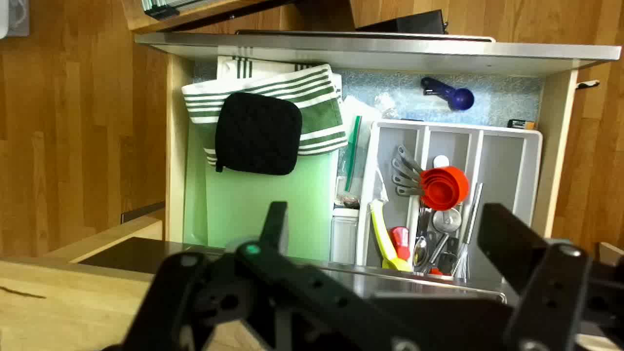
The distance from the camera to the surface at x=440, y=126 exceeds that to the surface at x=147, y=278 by 295 mm.
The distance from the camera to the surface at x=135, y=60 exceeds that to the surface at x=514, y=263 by 1191 mm.
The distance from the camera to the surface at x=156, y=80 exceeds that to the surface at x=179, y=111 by 560 mm.
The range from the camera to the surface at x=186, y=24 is 614 mm.
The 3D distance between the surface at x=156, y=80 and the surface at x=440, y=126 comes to 1054 mm.
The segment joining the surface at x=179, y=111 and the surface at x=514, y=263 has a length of 747 mm.
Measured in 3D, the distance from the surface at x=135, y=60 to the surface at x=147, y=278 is 1129 mm.
